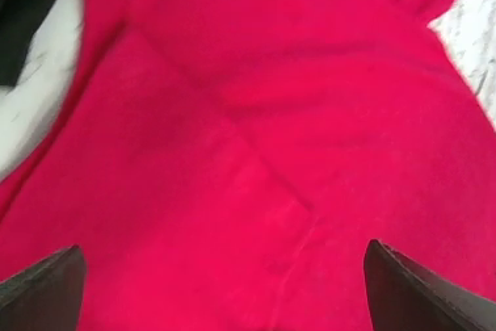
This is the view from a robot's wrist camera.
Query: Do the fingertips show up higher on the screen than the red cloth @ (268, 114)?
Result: no
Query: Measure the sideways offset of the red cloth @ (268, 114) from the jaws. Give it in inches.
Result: 1.1 in right
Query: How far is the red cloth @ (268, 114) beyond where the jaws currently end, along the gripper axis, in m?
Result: 0.161 m
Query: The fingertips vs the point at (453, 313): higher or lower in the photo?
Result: higher
